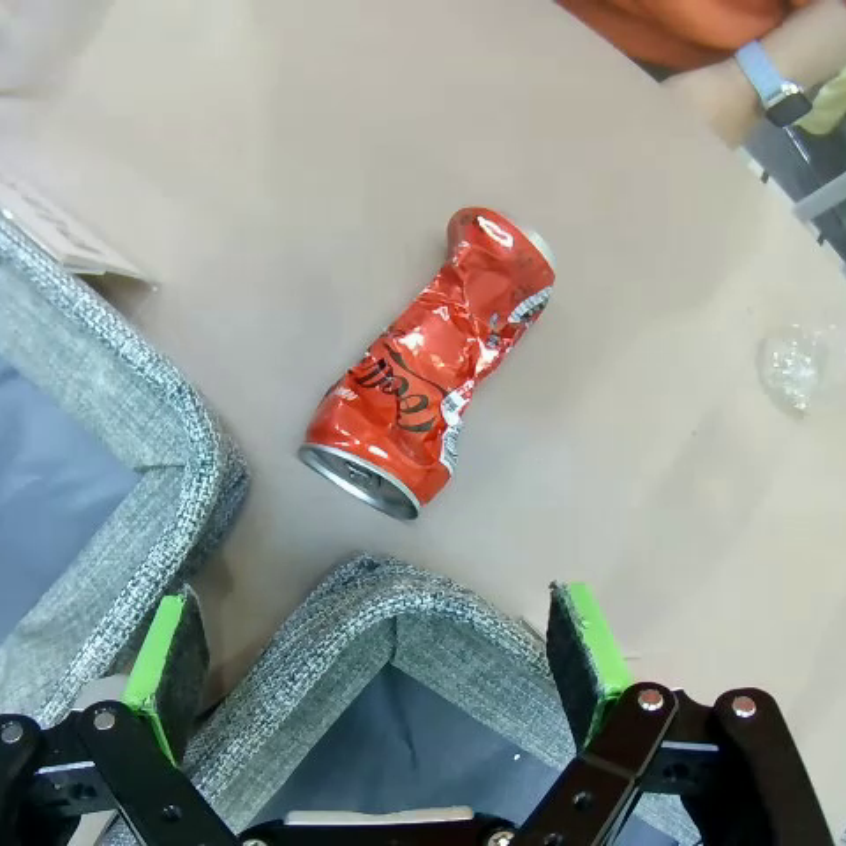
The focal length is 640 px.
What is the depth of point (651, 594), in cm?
27.6
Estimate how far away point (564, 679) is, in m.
0.121
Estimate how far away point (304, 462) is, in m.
0.257
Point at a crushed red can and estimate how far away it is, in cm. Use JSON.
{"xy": [385, 430], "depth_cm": 22.6}
